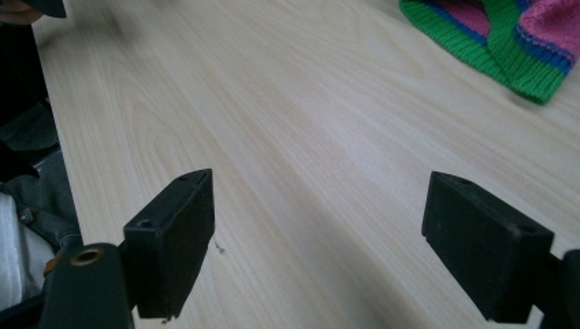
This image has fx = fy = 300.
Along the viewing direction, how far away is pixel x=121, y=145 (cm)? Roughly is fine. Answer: About 23 centimetres from the camera.
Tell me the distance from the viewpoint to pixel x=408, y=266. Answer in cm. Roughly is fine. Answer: Estimated at 14 centimetres.
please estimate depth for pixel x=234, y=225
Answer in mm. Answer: I'd say 170 millimetres.
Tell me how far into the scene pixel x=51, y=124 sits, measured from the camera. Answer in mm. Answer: 1365 millimetres.
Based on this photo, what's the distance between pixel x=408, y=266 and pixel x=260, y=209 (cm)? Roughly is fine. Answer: Somewhere around 8 centimetres.
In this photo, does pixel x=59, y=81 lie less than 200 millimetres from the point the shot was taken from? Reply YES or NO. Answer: NO
